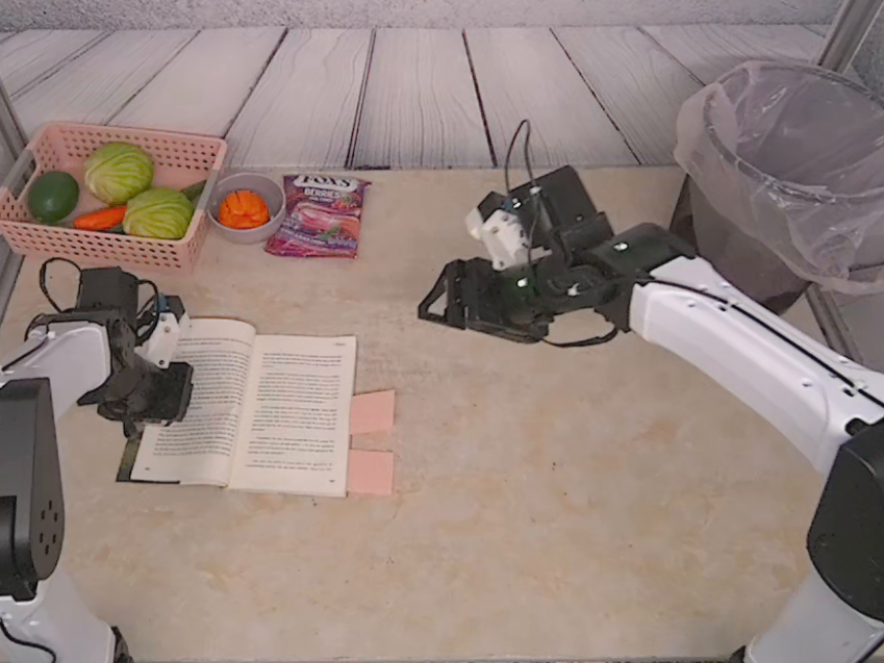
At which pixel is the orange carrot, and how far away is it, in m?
(106, 218), 1.131 m
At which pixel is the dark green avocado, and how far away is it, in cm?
(52, 194), 115.8 cm
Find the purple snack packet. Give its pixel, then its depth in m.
(318, 217), 1.148 m
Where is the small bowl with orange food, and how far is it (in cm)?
(243, 206), 110.2 cm
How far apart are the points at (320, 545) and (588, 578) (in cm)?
29.1
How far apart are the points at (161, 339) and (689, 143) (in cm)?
68.3
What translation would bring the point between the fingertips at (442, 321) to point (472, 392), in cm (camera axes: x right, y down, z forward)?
5.3, 10.8, 14.6
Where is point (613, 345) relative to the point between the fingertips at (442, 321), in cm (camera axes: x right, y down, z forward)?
13.7, 0.4, -14.7
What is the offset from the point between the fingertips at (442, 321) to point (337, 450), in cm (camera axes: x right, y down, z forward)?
-11.4, 16.1, 7.8
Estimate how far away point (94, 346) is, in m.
0.677
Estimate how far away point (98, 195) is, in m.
1.154
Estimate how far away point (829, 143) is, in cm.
97.2
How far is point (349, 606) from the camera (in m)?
0.824
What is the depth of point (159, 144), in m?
1.193
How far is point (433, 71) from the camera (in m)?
1.131
